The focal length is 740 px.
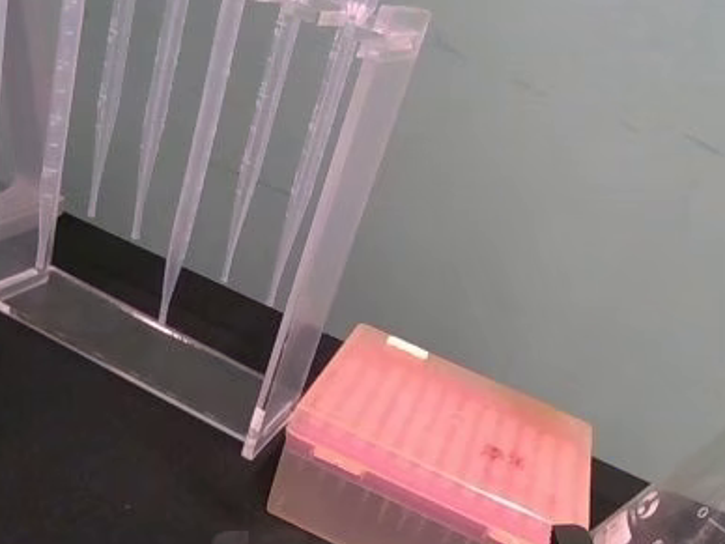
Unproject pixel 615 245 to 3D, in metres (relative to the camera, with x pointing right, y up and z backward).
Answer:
(0.222, 0.022, -0.653)

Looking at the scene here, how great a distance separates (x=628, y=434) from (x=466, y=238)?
0.829ft

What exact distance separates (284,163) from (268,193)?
40mm

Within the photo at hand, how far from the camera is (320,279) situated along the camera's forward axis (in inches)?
11.51

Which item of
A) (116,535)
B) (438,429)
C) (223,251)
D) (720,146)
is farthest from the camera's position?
(223,251)

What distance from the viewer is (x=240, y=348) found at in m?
0.400

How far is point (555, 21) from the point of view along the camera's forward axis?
1.992 feet

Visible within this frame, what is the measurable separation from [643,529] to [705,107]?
42.9 cm

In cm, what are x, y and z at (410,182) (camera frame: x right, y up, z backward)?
(4.4, 8.2, -69.1)

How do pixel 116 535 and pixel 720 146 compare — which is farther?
pixel 720 146

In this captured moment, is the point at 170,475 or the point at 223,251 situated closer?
the point at 170,475

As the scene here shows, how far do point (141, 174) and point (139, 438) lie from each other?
0.365 feet

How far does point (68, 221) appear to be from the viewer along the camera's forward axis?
0.451 m

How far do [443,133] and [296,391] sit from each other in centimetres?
39.3

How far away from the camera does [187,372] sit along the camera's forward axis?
0.347 metres

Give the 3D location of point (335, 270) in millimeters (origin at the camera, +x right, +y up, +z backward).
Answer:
(-11, 0, -302)

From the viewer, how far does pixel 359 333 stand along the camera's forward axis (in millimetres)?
332

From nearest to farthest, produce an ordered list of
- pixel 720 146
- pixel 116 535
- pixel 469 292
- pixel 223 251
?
pixel 116 535 → pixel 720 146 → pixel 469 292 → pixel 223 251

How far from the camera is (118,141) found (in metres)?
0.770

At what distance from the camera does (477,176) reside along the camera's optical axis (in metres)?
0.669

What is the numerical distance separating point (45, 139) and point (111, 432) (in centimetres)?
13.1

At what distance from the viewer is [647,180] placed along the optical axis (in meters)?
0.626
